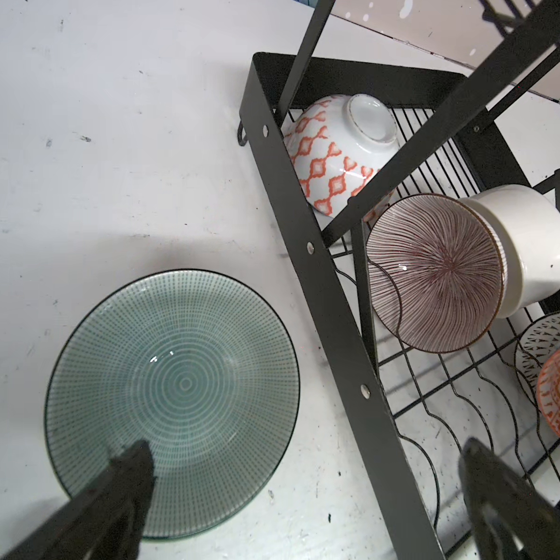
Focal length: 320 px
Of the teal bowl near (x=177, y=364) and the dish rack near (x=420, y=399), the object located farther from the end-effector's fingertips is the dish rack.
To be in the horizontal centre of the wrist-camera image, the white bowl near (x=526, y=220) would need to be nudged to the left.
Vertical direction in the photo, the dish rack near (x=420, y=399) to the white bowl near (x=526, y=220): up.
